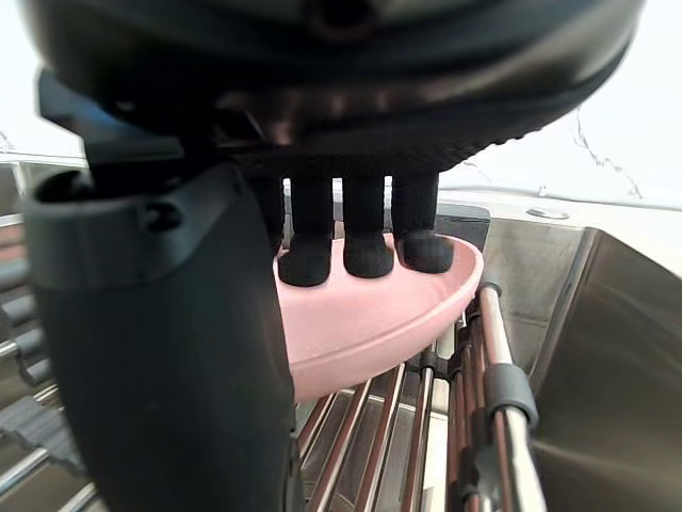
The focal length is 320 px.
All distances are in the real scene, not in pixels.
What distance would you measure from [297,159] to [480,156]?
13.68 inches

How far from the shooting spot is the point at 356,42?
0.140ft

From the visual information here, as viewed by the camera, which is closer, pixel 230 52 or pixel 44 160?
pixel 230 52

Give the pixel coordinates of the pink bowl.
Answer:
(373, 320)

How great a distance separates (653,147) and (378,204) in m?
0.354

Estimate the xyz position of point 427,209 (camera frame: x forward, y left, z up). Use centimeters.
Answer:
(12.0, -3.1, 2.0)

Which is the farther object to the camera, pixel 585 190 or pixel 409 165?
pixel 585 190

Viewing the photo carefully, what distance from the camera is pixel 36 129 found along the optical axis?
1.805 feet

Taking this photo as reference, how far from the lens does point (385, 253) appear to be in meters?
0.129

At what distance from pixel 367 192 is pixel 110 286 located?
0.093m

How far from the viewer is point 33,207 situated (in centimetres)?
3.9

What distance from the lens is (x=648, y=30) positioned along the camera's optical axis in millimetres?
284

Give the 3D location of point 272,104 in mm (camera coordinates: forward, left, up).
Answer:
(51, 12, 25)

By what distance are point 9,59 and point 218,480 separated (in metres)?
0.824

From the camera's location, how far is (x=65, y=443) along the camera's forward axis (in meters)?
0.140

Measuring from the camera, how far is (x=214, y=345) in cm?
5.0

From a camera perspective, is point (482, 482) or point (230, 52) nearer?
point (230, 52)

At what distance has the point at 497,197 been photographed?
351 millimetres
